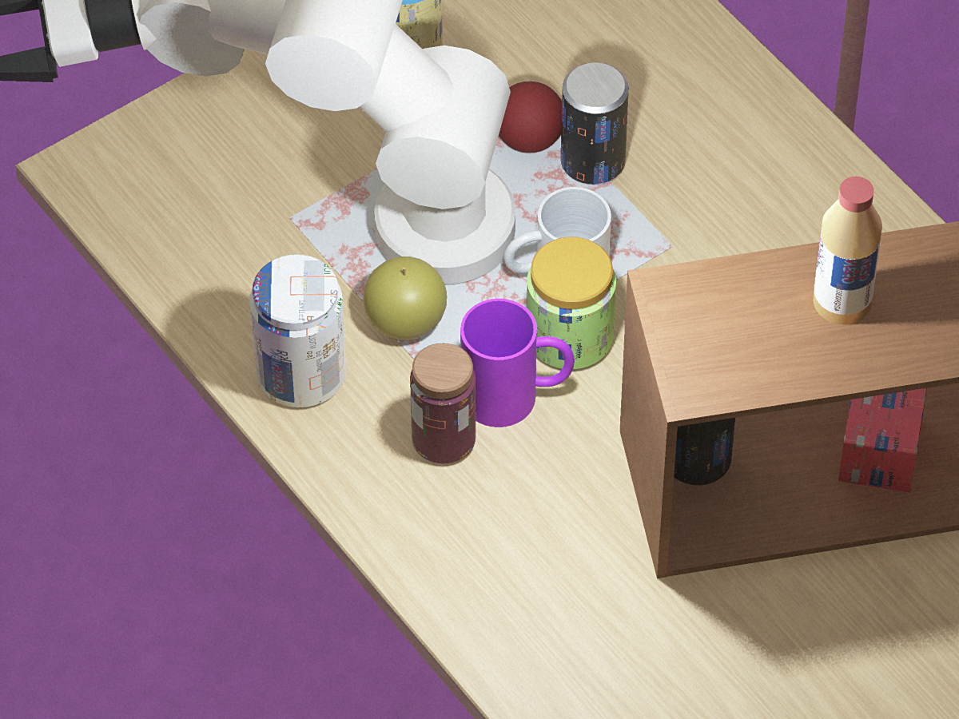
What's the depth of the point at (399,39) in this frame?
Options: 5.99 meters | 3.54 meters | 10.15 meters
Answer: 3.54 meters
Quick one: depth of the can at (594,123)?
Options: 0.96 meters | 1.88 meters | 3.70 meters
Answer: 3.70 meters
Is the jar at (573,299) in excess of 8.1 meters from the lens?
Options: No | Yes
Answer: No
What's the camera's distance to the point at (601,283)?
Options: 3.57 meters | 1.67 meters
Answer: 3.57 meters
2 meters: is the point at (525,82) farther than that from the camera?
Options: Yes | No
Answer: Yes
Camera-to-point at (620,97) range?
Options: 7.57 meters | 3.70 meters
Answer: 3.70 meters
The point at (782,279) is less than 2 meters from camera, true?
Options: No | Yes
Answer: No
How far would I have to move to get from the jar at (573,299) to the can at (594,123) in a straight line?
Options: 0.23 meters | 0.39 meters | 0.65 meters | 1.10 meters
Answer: 0.23 meters
